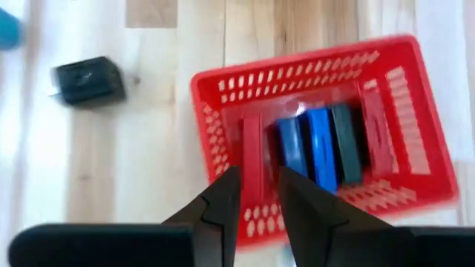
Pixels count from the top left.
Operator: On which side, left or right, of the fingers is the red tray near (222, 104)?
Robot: left
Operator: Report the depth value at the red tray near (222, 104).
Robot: 197 mm
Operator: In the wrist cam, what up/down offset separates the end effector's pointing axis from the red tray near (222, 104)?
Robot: up: 10 mm
